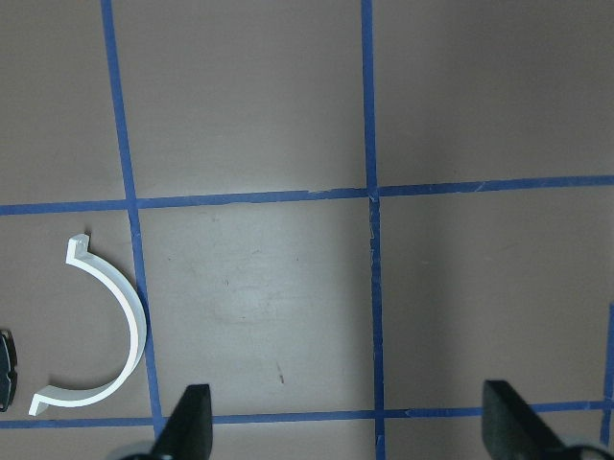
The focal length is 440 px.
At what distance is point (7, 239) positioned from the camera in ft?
1.488

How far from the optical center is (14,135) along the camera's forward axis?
1.425 ft

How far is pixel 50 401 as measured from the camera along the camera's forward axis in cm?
45.7

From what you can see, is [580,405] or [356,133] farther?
[580,405]

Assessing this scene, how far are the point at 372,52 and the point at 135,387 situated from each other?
42.1 centimetres

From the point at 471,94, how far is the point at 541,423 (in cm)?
36.1

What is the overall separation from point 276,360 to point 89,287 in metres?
0.208

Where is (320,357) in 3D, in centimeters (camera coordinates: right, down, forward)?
(1.2, 13.3, 46.8)

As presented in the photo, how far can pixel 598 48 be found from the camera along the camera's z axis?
40.7 cm

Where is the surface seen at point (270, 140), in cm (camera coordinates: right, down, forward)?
(-3.8, -8.8, 42.9)

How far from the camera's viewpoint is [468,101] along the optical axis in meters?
0.418

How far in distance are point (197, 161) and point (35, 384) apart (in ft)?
1.001

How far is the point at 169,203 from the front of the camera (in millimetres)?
443

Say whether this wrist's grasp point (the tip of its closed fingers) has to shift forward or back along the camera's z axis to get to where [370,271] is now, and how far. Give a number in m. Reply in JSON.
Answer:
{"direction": "forward", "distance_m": 0.290}

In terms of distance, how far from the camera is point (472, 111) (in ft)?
1.376

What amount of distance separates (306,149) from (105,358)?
30.7 centimetres

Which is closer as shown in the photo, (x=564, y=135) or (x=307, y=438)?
(x=564, y=135)

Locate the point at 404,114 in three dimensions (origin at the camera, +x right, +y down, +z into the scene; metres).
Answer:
(0.090, -0.111, 0.421)

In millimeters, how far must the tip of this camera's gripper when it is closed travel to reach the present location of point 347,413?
348

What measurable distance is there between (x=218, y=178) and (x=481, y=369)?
33.5cm

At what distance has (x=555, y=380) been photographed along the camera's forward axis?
46.6cm

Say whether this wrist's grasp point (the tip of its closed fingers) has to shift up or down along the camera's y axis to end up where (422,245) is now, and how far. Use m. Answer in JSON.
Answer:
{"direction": "up", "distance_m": 0.044}

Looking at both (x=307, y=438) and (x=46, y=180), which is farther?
(x=307, y=438)

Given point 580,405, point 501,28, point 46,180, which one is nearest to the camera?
point 501,28

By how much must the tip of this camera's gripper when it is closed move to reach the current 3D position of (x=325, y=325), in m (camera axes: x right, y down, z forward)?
(0.004, 0.040, 0.301)

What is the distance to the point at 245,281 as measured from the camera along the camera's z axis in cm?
45.5

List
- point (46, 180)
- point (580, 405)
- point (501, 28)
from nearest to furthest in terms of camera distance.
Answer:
point (501, 28)
point (46, 180)
point (580, 405)
